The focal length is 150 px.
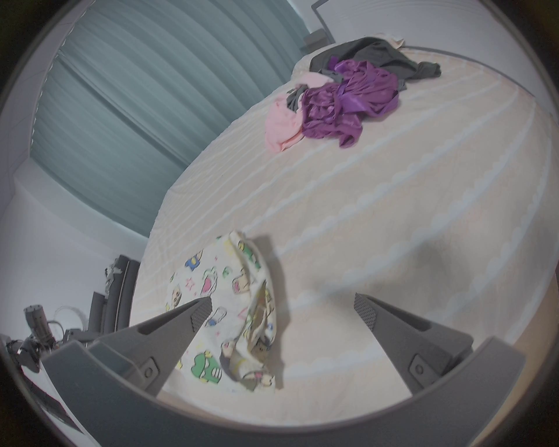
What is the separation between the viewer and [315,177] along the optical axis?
24.4 centimetres

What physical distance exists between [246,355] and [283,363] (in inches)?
1.85

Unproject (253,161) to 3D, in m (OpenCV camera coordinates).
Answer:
(-0.072, -0.180, 0.409)

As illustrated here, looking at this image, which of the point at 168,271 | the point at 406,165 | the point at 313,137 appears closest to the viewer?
the point at 406,165

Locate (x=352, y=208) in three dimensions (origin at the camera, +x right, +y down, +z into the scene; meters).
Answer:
(0.096, -0.021, 0.184)

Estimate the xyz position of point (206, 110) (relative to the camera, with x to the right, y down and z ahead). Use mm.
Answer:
(-647, -1022, 1074)

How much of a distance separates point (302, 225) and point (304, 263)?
5.6 cm

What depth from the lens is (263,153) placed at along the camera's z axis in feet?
1.305

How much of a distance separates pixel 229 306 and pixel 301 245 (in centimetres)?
13.2

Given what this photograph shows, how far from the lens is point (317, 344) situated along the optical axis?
0.428 feet

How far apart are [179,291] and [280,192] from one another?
0.918 ft

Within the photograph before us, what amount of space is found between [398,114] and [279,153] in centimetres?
27.4

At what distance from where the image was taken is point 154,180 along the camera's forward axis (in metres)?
1.382

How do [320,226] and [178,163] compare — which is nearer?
[320,226]

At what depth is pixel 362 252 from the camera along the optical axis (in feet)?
0.501

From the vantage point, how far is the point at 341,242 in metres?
0.173

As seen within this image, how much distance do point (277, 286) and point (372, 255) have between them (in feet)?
0.405

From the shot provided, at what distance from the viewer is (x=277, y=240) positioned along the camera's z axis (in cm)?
22.8

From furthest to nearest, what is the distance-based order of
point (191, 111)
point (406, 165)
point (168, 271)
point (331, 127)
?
point (191, 111) → point (168, 271) → point (331, 127) → point (406, 165)

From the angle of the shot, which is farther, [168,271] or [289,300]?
[168,271]

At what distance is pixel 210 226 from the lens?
374 mm

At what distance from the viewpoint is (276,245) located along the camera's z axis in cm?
22.6

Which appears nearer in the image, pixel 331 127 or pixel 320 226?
pixel 320 226
